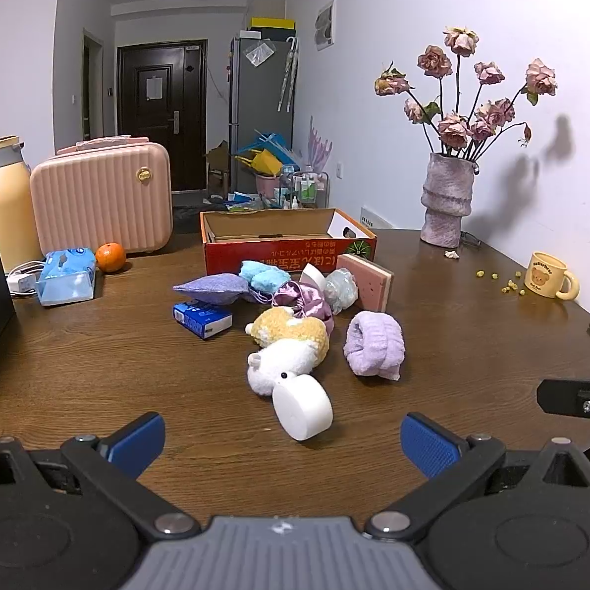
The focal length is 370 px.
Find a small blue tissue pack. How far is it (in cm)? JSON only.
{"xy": [204, 318], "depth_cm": 49.9}
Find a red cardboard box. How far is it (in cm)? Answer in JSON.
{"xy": [306, 242], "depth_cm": 66.8}
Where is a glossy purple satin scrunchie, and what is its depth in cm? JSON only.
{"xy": [303, 296], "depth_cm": 52.6}
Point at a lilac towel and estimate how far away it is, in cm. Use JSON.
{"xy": [375, 343], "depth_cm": 42.1}
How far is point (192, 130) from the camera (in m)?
4.364
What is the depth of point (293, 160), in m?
2.618
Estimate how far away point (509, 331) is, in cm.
55.7
